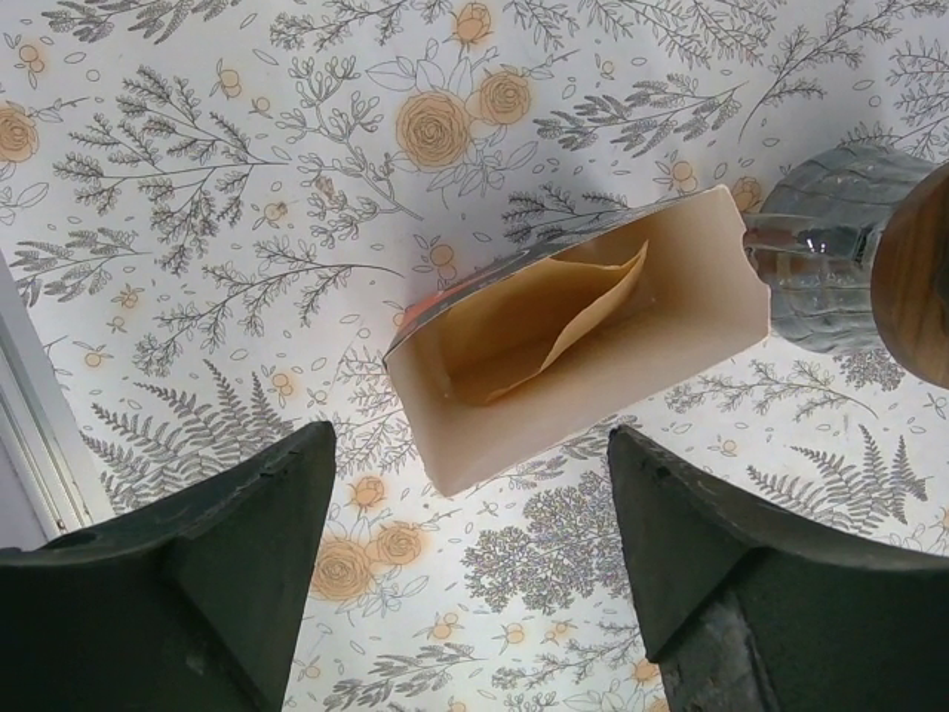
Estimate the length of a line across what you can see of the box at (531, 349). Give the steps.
Physical size ≈ 13.4 cm
Endpoints: (405, 413), (742, 244)
Size in pixels = √((742 - 405)² + (413 - 244)²) = 377 px
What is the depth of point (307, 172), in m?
0.308
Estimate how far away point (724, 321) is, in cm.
22.1
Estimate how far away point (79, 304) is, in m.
0.319
